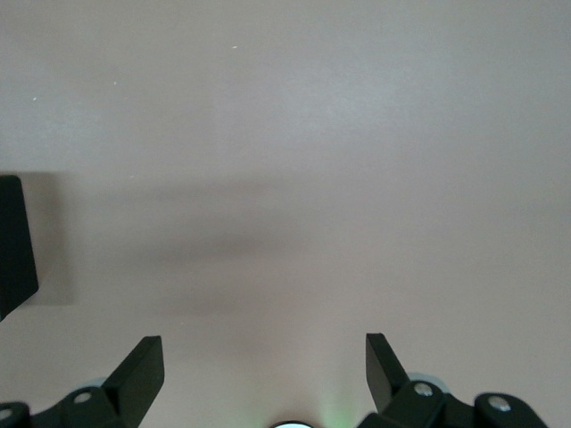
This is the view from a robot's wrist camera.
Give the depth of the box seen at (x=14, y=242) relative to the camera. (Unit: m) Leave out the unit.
0.586
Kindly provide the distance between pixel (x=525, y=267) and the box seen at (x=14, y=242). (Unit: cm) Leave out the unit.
91.4
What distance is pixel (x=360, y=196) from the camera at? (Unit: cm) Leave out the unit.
61.1
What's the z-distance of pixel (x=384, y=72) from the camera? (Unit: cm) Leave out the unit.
56.5
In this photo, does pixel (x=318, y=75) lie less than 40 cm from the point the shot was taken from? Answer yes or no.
no
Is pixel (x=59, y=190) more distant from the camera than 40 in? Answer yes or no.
no
